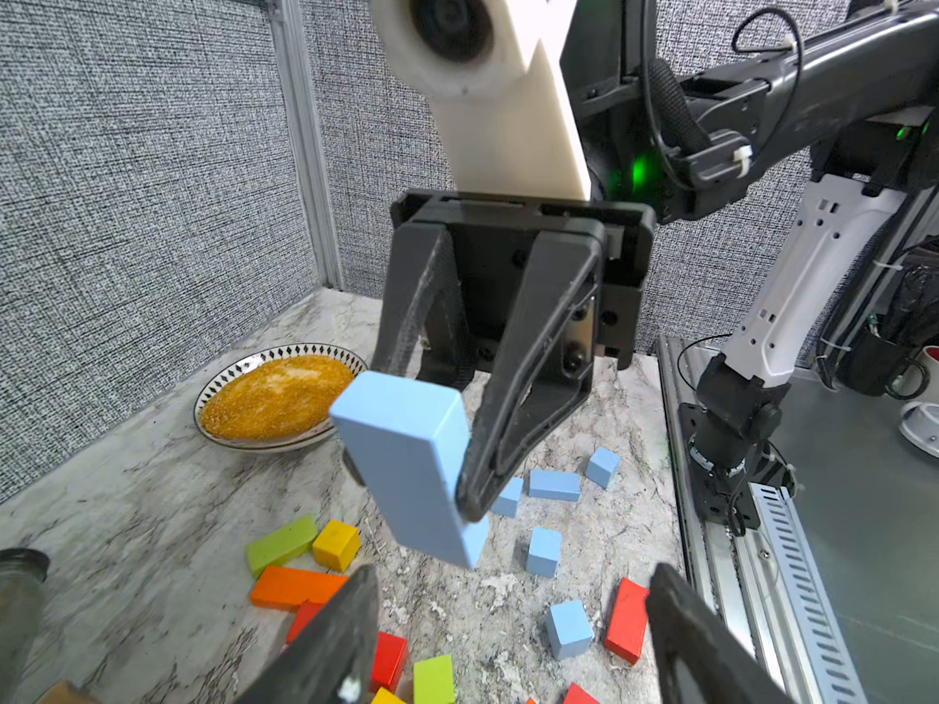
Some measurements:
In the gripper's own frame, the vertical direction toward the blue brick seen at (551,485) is down.
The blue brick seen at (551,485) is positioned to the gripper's right.
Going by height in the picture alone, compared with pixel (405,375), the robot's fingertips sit lower.
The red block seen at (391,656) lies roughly 27.7 centimeters from the fingertips.
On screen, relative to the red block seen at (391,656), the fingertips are higher.
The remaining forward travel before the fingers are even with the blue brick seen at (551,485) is 28.5 centimeters.
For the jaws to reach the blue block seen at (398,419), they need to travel 2.7 centimeters to the left, 3.0 centimeters up and 2.0 centimeters forward.
